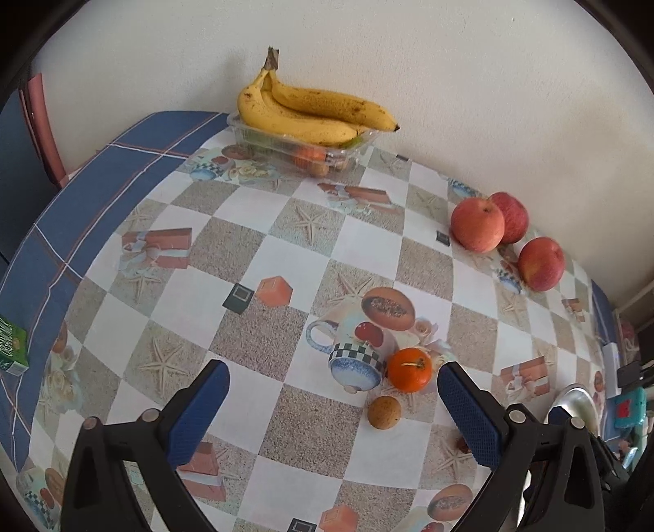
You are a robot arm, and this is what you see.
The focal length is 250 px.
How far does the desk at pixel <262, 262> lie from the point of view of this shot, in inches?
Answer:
8.8
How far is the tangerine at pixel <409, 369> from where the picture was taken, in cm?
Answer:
17.4
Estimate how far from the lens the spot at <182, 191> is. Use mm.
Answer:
250
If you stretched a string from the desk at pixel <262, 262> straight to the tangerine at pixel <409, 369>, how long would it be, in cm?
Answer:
15.6
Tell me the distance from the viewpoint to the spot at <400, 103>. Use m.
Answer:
0.294
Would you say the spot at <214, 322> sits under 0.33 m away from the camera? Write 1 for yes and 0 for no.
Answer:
1
